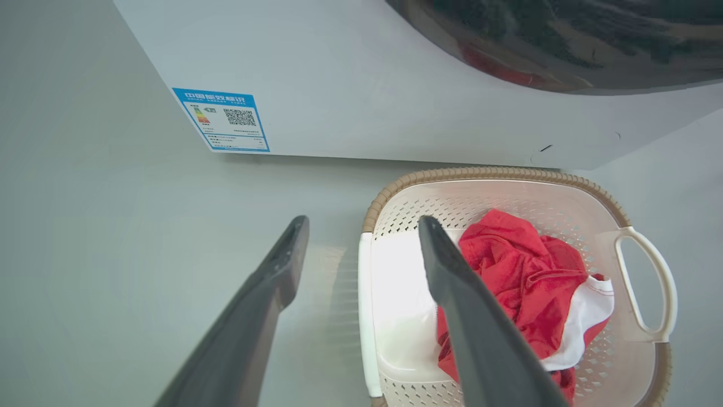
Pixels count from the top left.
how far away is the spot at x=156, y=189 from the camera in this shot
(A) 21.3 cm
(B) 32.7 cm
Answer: (B) 32.7 cm
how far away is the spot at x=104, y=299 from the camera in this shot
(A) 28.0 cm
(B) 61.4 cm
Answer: (A) 28.0 cm
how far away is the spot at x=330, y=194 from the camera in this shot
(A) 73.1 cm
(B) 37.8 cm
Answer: (B) 37.8 cm
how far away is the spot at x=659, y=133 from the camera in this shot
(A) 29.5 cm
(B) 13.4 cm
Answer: (A) 29.5 cm
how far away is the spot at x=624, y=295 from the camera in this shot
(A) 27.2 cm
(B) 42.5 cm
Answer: (A) 27.2 cm
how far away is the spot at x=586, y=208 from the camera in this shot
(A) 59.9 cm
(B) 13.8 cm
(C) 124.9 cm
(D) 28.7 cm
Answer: (D) 28.7 cm
